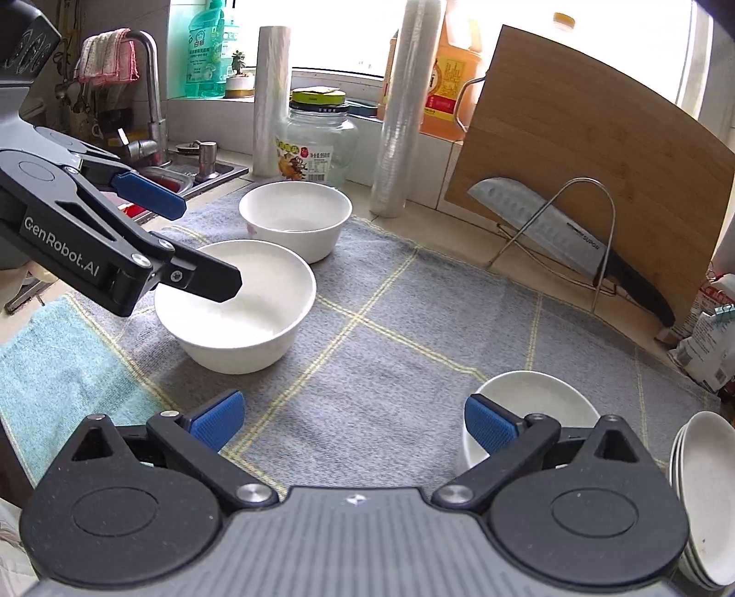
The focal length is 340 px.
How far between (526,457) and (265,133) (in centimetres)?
53.0

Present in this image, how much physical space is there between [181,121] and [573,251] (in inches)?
31.48

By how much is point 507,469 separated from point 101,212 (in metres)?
0.15

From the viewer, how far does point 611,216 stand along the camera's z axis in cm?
29.3

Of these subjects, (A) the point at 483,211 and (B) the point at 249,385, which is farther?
(A) the point at 483,211

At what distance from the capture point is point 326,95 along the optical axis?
14.57 inches

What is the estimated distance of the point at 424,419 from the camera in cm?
22.6

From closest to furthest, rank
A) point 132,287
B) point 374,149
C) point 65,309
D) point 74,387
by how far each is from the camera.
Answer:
1. point 132,287
2. point 74,387
3. point 65,309
4. point 374,149

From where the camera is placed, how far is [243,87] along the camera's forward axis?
1.813ft

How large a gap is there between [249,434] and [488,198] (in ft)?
1.11

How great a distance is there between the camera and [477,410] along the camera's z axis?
112 mm

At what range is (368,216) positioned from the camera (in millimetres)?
440

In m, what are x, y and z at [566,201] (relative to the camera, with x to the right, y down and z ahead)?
(0.235, -0.126, 0.311)

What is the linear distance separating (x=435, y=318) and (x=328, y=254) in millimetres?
123

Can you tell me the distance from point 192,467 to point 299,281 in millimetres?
193

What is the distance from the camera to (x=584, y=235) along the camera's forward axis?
1.006 feet

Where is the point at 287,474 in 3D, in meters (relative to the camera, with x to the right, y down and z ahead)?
(-0.041, 0.095, 0.187)

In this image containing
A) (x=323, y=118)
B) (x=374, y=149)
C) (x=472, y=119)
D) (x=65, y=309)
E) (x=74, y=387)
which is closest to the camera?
(x=74, y=387)

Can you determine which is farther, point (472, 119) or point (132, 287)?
point (472, 119)

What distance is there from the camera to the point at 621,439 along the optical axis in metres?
0.07

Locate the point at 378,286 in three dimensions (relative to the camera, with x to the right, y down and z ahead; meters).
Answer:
(0.022, -0.027, 0.326)

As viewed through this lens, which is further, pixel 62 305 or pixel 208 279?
pixel 62 305

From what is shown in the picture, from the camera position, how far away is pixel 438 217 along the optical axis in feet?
1.54
